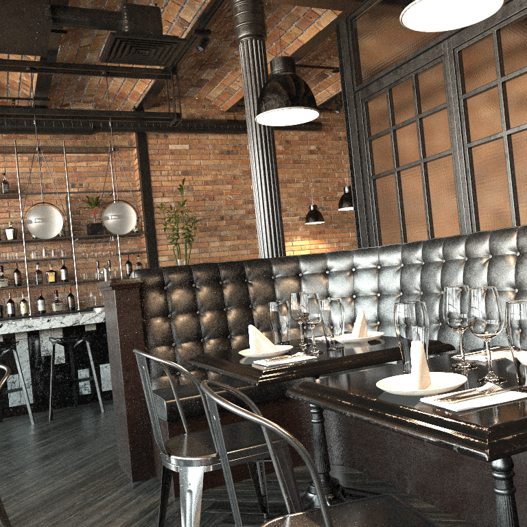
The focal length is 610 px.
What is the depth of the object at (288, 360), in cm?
235.1
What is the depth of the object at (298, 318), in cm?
273.7
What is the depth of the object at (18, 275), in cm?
757.9
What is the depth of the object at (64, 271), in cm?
783.3
